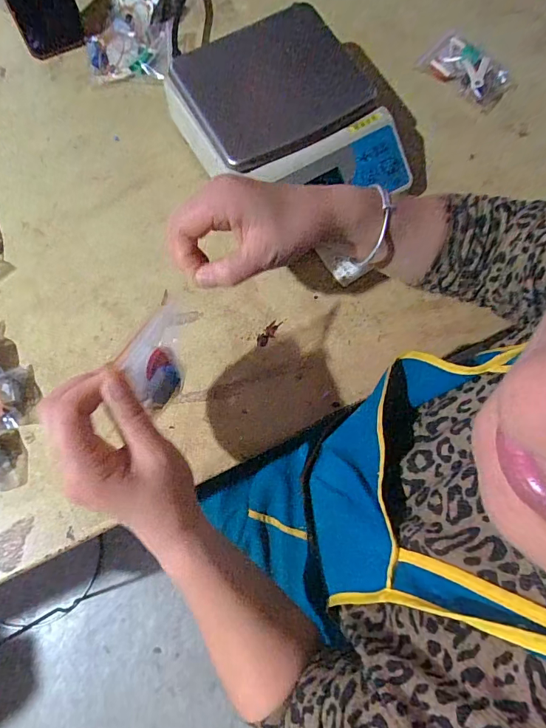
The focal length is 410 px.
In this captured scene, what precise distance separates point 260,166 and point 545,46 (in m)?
0.467

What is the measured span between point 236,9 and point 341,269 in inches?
17.45

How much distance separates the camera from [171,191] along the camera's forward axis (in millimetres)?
500

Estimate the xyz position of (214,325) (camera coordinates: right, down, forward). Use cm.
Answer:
(-6.5, -4.0, 45.2)

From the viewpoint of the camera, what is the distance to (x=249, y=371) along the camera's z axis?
436 millimetres

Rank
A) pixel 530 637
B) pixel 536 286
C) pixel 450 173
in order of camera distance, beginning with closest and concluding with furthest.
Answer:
pixel 530 637
pixel 536 286
pixel 450 173

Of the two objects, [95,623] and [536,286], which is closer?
[536,286]

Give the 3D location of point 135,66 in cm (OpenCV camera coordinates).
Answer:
(-17.7, -37.6, 54.3)

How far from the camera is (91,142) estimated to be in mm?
513

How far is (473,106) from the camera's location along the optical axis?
1.839 ft

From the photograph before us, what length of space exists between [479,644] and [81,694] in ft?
3.584

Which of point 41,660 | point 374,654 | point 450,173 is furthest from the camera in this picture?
point 41,660

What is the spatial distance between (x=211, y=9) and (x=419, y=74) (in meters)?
0.310

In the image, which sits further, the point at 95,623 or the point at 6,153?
the point at 95,623

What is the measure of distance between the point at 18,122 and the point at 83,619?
1.044 m

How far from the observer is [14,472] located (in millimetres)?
386

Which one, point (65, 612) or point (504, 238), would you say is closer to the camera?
point (504, 238)

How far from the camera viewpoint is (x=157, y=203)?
492 mm

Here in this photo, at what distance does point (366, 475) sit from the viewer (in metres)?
0.335

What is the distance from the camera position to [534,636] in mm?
170

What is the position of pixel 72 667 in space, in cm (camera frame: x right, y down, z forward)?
(-48.2, 73.1, 91.1)

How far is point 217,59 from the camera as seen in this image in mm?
492

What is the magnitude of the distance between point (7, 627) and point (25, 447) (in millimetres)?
870
